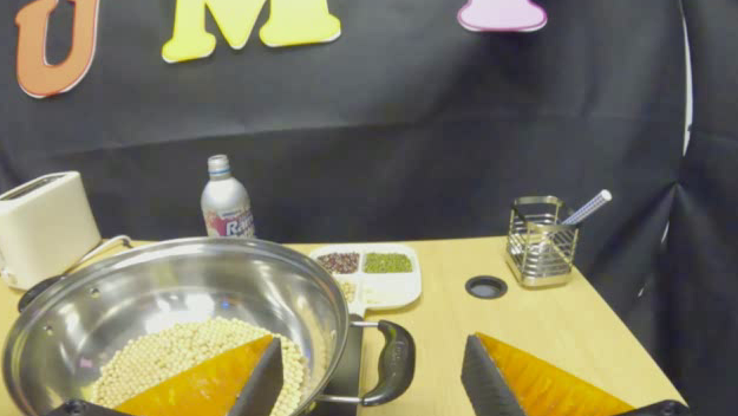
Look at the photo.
the pot at 167,300 depth (cm): 32
camera range to pixel 640,127 (cm): 60
sensor-to-bean dish at 372,265 distance (cm): 51
pixel 503,18 or pixel 546,389 farther away: pixel 503,18
pixel 185,111 vs pixel 567,344 farther: pixel 185,111
range to pixel 632,20 (cm): 53
spatial distance pixel 632,20 to the pot at 167,300 (cm): 92
pixel 458,414 depth from viewpoint (cm): 26
